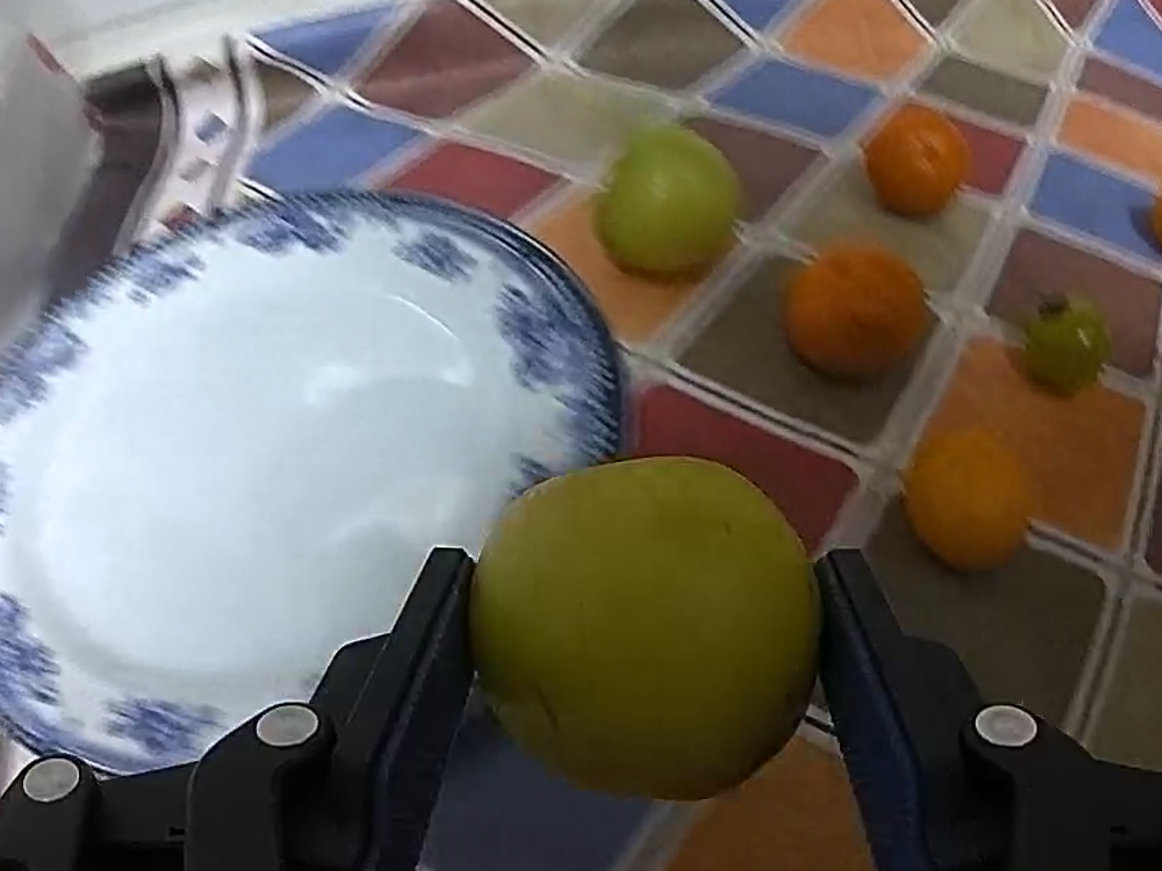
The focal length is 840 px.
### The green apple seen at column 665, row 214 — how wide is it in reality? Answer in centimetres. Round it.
The green apple seen at column 665, row 214: about 4 cm.

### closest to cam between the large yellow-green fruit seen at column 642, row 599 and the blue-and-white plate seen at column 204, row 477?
The large yellow-green fruit is closer to the camera.

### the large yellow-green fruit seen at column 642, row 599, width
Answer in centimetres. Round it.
About 5 cm.

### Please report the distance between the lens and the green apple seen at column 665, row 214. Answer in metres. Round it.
I'd estimate 0.25 m.

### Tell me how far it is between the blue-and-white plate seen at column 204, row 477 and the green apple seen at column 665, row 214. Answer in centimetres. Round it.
Roughly 16 cm.

